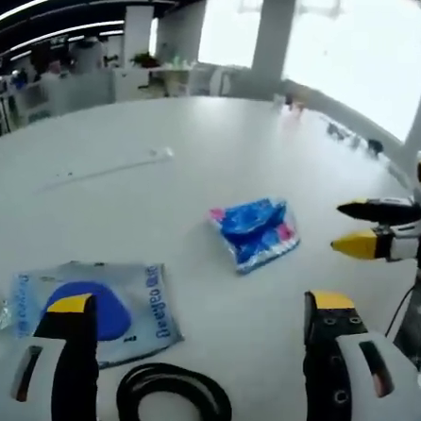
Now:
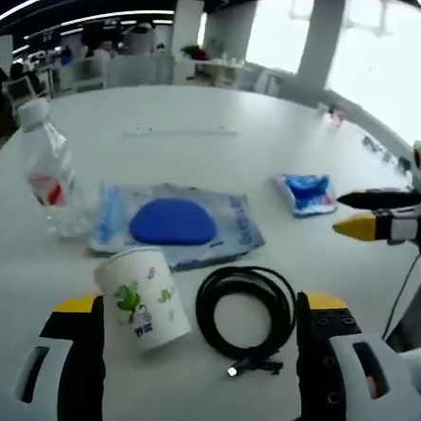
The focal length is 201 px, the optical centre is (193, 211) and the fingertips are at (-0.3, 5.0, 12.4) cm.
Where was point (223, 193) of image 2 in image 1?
[137, 265]
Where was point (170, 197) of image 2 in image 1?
[77, 281]
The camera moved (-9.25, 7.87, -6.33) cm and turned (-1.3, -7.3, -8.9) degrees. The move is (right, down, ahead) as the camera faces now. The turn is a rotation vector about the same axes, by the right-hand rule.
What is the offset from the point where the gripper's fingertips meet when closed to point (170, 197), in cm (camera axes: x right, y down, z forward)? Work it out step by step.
Match in image 1: (77, 281)
Lens distortion: too large to triangulate
Depth by eye ≈ 28.9 cm
Right of the camera = (x − centre x) × depth ÷ focal length = (170 − 193) × 28.9 ÷ 201 = -3.3 cm
Down from the camera = (y − centre y) × depth ÷ focal length = (197 − 211) × 28.9 ÷ 201 = -2.0 cm
Offset = (right, down, depth) − fingertips = (-3.3, -2.0, 28.9) − (-0.3, 5.0, 12.4) = (-3.0, -7.0, 16.5) cm
Would the fingertips close on that exact spot? no
